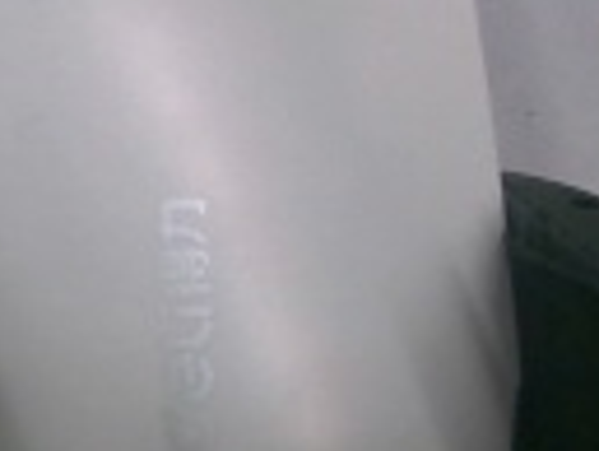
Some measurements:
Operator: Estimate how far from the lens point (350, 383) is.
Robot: About 83 millimetres.
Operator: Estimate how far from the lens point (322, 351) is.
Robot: About 83 millimetres.
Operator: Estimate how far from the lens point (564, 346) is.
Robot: About 82 millimetres.
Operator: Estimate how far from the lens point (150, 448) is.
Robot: About 78 millimetres.
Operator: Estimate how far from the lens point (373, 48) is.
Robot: About 92 millimetres.
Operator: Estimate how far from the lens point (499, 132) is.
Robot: About 141 millimetres.
